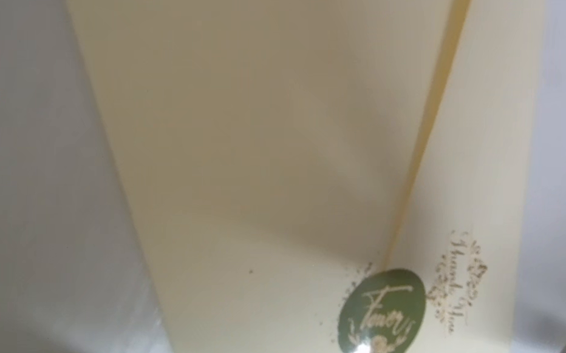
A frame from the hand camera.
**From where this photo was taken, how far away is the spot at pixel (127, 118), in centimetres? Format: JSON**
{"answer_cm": 8.1}

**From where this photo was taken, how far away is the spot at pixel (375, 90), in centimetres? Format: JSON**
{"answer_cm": 9.5}

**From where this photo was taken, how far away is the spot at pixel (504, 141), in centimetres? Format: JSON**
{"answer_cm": 10.9}

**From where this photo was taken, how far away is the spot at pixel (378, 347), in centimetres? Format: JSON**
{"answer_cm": 11.9}

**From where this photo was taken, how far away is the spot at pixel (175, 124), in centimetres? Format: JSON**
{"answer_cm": 8.4}

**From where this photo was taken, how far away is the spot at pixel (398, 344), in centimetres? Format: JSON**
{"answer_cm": 12.1}

